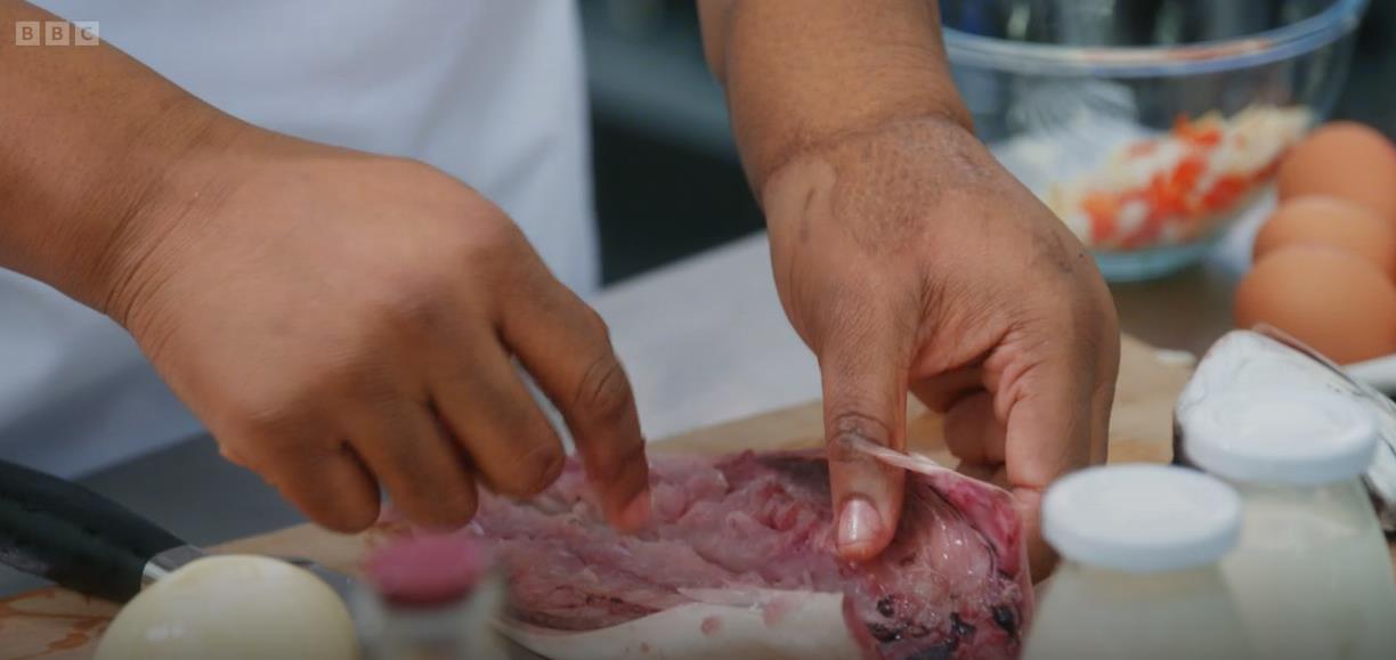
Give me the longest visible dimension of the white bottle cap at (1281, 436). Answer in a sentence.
From one end to the other, the white bottle cap at (1281, 436) is roughly 48 millimeters.

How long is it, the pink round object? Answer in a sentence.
The longest visible dimension of the pink round object is 25 millimeters.

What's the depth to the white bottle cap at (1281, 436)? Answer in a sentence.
Seen from the camera, the white bottle cap at (1281, 436) lies at a depth of 567 millimeters.

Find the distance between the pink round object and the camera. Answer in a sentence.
Seen from the camera, the pink round object lies at a depth of 477 millimeters.

